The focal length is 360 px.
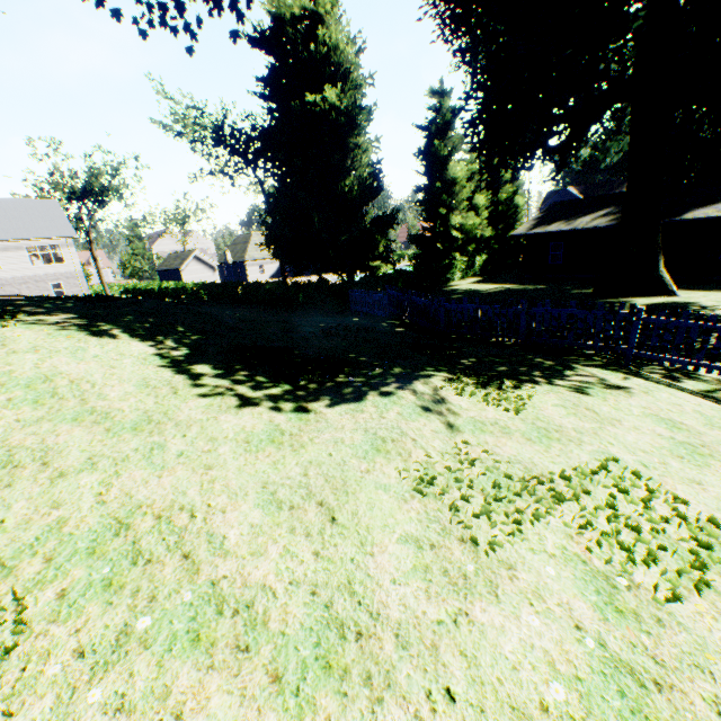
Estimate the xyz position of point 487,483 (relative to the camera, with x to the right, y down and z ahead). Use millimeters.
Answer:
(1423, 1385, 4047)

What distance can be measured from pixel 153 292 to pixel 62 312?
48.6 m

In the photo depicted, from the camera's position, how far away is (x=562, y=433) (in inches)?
203

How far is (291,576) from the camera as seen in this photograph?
2.91 meters

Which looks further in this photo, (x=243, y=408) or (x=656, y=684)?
(x=243, y=408)

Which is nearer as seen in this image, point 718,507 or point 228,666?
point 228,666

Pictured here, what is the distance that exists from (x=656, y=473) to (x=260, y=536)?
4.60 metres

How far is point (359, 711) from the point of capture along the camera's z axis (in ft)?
6.89

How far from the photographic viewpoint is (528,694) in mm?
2213

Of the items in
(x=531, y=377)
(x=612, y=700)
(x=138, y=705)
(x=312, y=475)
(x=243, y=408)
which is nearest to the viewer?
(x=138, y=705)

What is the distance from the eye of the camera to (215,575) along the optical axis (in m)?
2.87

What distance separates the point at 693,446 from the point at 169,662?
650 centimetres

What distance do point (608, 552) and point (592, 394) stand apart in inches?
159

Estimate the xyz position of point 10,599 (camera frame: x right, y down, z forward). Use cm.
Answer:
(-259, 178, 267)

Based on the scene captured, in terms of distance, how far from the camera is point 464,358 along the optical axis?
861cm

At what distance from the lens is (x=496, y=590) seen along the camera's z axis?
2.80 meters

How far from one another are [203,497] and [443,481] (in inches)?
101

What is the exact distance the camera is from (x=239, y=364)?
750 cm

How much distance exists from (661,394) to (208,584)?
787cm

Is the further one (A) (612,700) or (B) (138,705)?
(A) (612,700)

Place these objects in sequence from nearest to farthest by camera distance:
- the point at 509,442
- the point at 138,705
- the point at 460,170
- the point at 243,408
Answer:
the point at 138,705, the point at 509,442, the point at 243,408, the point at 460,170

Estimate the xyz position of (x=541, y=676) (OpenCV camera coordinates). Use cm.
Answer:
(116, 202, 230)

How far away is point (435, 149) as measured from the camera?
3025 cm
